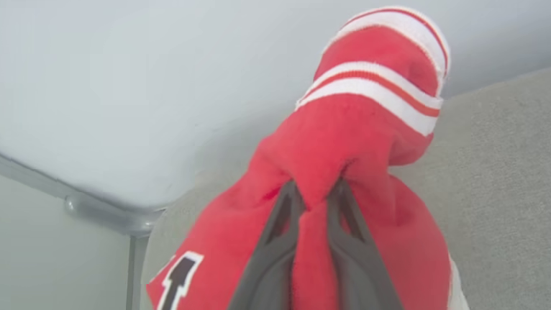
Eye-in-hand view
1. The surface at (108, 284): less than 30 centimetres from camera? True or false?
false
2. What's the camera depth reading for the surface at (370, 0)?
43.1 centimetres
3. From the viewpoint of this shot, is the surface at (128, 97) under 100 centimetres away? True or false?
true
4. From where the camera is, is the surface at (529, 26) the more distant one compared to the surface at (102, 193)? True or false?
false
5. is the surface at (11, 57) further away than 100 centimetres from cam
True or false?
false
